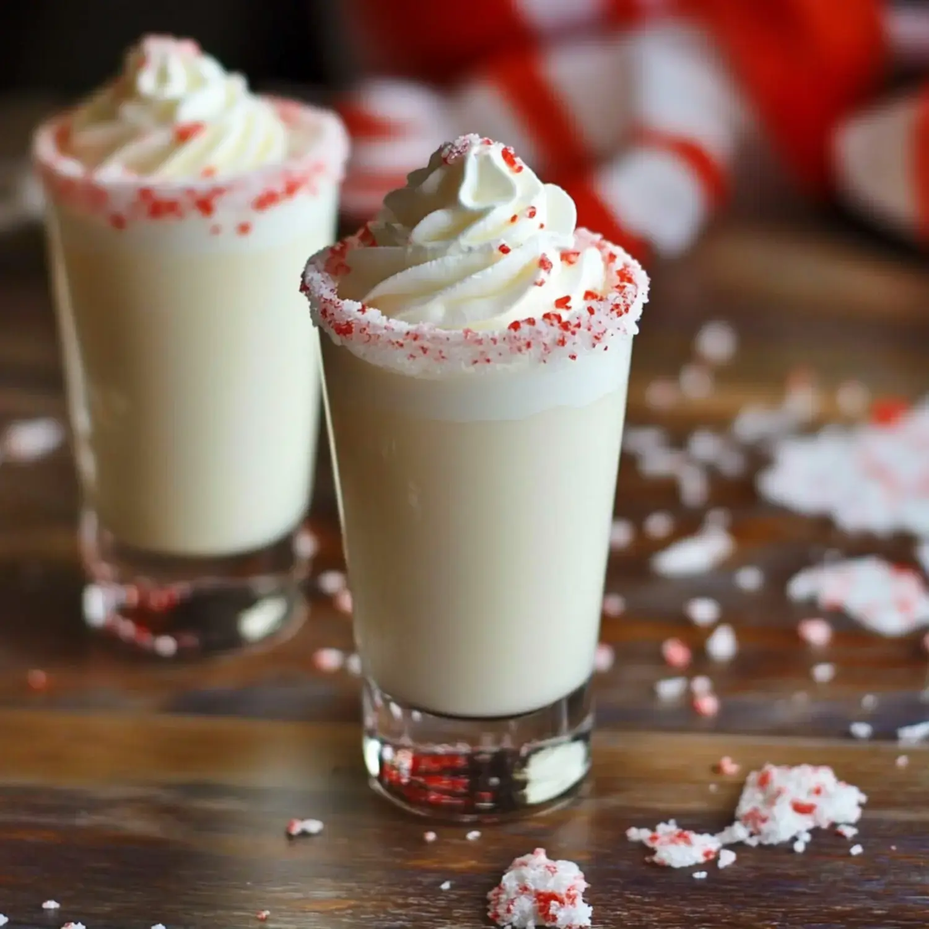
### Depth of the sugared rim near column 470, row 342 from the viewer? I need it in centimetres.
30.7 centimetres, roughly.

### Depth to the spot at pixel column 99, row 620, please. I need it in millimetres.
Depth: 404 millimetres.

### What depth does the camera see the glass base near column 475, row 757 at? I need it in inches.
Around 13.5 inches.

